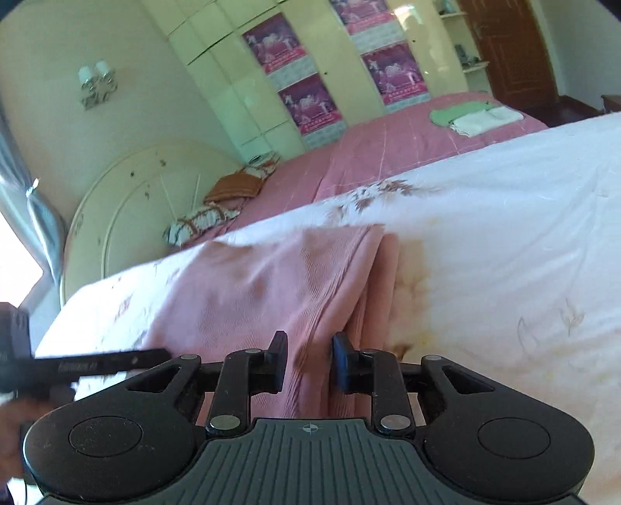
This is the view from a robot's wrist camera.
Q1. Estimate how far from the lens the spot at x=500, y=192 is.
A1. 22.5 centimeters

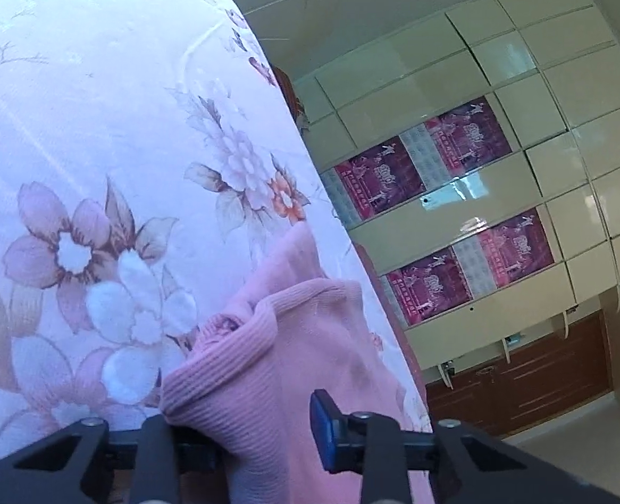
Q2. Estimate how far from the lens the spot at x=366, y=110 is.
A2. 230.7 centimeters

